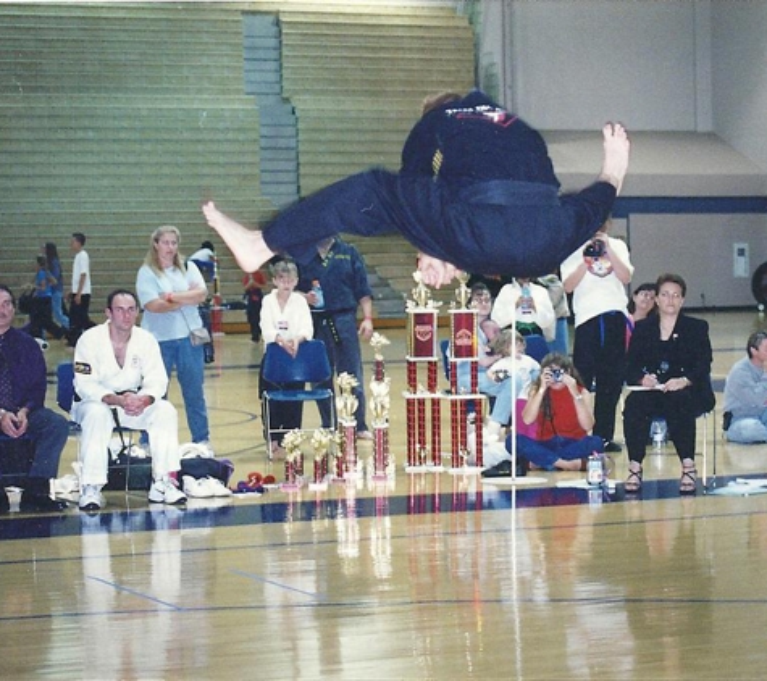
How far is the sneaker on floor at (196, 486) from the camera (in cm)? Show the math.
Edges: (182, 489), (212, 489)
Real span ≈ 18.0 cm
Apparent span = 212 − 182 = 30 px
Focal length ≈ 1470 px
Distance = focal length × real span / apparent span = 1470 × 18.0 / 30 = 882.0 cm
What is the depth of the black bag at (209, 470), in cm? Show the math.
Edges: (180, 462), (232, 473)
Real span ≈ 32.6 cm
Apparent span = √((232 − 180)² + (473 − 462)²) = 53 px
Distance = focal length × real span / apparent span = 1470 × 32.6 / 53 = 904.2 cm
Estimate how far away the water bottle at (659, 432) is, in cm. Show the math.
Edges: (658, 419), (659, 449)
Real span ≈ 22.1 cm
Apparent span = √((659 − 658)² + (449 − 419)²) = 30 px
Distance = focal length × real span / apparent span = 1470 × 22.1 / 30 = 1082.9 cm
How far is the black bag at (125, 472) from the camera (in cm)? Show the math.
Edges: (107, 474), (152, 474)
Real span ≈ 27.5 cm
Apparent span = 152 − 107 = 45 px
Distance = focal length × real span / apparent span = 1470 × 27.5 / 45 = 898.3 cm
